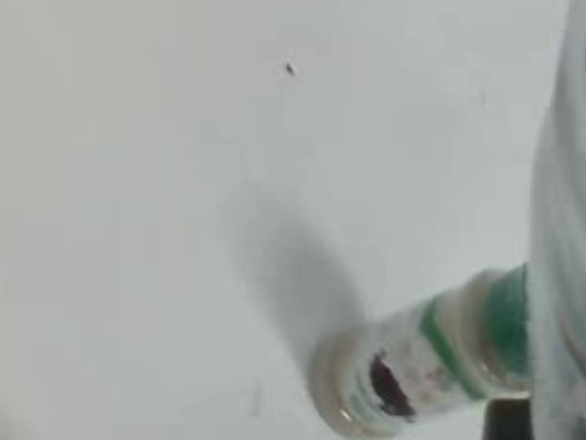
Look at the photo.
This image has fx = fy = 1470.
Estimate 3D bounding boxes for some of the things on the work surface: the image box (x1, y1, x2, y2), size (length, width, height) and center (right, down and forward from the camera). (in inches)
- spice bottle: [311, 267, 528, 438]; [1.4, 0.6, 3.6]; [1.4, 1.8, 17.5] in

